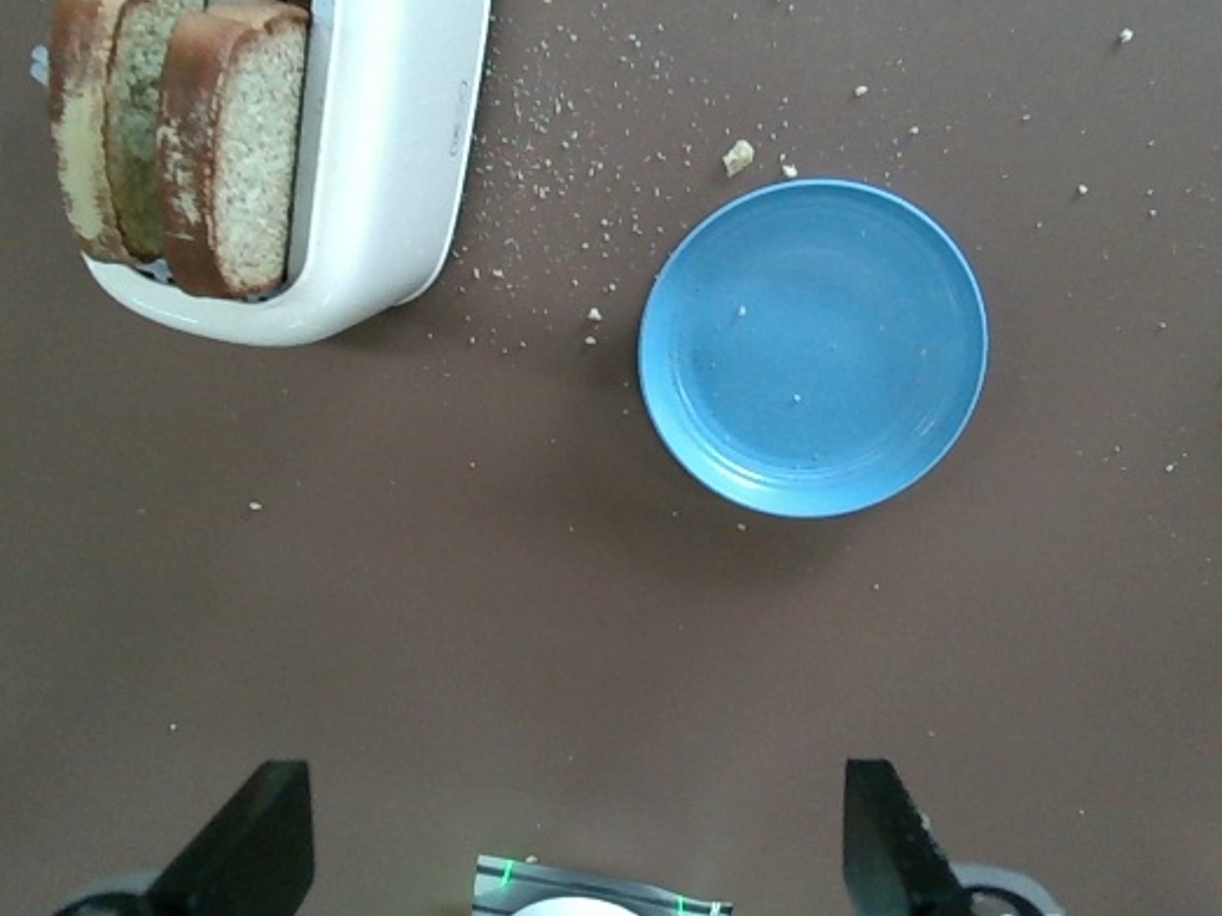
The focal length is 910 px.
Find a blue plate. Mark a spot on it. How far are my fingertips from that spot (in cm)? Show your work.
Where the fingertips would meet: pixel (582, 780), depth ~ 16.4 cm
Blue plate: pixel (814, 332), depth ~ 53.0 cm
Ahead = object depth - fingertip depth = 53.0 - 16.4 = 36.6 cm
Right of the fingertips ~ 11.3 cm
Down from the fingertips ~ -12.4 cm
Total distance = sqrt(ahead**2 + right**2 + down**2) = sqrt(36.6**2 + 11.3**2 + (-12.4)**2) = 40.3 cm
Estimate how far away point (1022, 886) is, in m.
0.66
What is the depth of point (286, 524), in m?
0.59
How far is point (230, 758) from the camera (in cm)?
65.9
